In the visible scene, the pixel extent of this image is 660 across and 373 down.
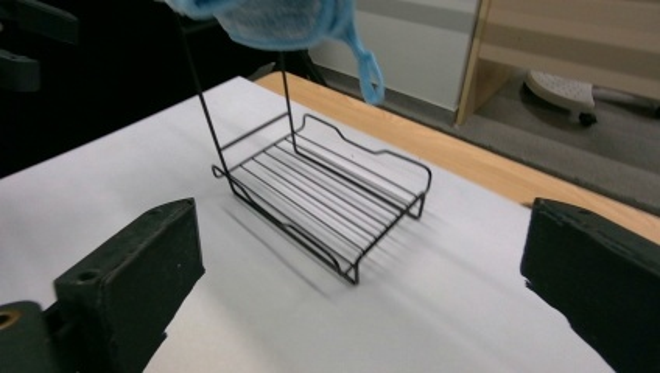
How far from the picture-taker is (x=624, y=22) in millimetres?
1015

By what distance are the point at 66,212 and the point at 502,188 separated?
536 millimetres

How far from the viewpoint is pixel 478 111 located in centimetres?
165.3

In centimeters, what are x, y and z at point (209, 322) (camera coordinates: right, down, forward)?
(-10.5, 12.0, 29.6)

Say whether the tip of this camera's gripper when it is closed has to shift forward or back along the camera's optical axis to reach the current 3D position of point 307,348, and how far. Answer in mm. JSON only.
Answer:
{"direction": "forward", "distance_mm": 162}

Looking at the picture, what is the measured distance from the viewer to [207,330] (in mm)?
290

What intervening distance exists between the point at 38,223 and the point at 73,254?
8.4cm

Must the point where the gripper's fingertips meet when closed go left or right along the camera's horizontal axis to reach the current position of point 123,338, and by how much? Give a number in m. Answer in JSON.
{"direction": "left", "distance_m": 0.047}

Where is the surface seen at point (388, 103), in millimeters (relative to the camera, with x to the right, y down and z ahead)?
(305, -429, 1748)

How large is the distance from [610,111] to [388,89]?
41.22 inches

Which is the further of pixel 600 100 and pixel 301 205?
pixel 600 100

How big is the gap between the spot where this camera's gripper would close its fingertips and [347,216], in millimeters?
268

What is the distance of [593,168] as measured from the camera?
1303 mm

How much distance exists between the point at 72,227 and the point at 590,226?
18.73 inches

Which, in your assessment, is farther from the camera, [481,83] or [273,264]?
[481,83]

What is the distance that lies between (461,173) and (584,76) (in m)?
1.061

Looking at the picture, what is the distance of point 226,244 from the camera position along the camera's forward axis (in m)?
0.358

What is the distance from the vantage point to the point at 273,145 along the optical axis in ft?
1.563

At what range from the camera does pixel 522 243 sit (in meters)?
0.338

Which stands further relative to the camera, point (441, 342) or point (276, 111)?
point (276, 111)

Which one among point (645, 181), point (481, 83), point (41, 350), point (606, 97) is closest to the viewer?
point (41, 350)

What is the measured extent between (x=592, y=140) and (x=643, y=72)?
43.8cm

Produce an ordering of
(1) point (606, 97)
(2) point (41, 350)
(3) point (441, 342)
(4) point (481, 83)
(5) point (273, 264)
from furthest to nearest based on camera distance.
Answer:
(1) point (606, 97) → (4) point (481, 83) → (5) point (273, 264) → (3) point (441, 342) → (2) point (41, 350)

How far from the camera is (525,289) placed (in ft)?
0.988

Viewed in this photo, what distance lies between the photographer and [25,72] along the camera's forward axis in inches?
8.81

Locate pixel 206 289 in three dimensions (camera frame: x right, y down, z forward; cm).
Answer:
(-11.6, 9.8, 31.9)

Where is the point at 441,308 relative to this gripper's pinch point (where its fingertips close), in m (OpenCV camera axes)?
(0.089, 0.100, 0.181)
